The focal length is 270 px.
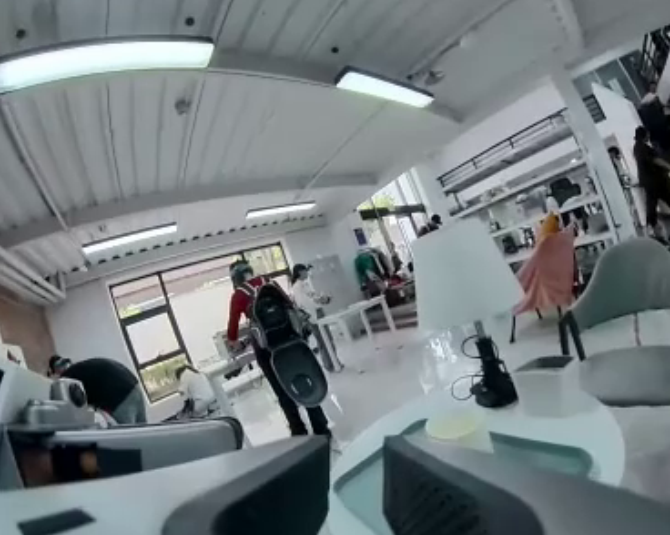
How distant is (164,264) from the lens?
14.760 ft

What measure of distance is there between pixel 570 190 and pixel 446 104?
1.979 metres

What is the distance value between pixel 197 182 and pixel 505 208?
3.908 meters

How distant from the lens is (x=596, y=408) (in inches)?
11.43

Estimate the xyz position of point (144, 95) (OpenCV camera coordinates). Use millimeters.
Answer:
(-1469, -1361, 1777)

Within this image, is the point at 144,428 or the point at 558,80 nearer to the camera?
the point at 144,428

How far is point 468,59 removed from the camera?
8.197 feet

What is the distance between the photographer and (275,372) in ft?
5.144

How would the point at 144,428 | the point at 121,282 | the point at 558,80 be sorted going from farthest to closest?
the point at 121,282, the point at 558,80, the point at 144,428

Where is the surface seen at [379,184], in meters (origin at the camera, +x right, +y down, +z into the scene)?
(0.779, -1.485, 4.819)

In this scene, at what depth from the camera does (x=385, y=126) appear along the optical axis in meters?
3.495

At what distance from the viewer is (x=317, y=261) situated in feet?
16.933

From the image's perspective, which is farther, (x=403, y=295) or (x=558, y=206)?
(x=403, y=295)

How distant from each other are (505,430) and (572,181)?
412.2cm

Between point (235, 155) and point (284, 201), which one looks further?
point (284, 201)

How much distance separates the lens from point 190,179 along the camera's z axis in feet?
10.268

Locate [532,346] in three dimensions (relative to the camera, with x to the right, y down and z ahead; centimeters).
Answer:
(164.5, 62.7, 190.5)

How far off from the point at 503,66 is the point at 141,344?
262.94 inches

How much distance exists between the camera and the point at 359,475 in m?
0.399

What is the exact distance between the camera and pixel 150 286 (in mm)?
4322

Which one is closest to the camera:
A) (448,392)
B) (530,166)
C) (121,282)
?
(448,392)

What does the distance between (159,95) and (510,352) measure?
3.560m

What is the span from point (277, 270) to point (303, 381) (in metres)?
3.632
